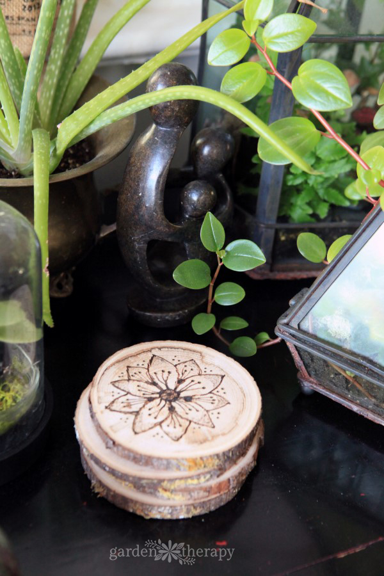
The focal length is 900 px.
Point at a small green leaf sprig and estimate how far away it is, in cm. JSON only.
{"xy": [224, 290], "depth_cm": 62.0}
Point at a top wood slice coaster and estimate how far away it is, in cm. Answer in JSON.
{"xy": [169, 429], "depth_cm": 52.2}
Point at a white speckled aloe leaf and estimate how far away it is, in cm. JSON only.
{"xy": [191, 95], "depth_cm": 53.7}
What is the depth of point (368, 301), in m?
0.55
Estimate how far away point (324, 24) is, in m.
0.60
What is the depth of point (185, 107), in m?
0.58
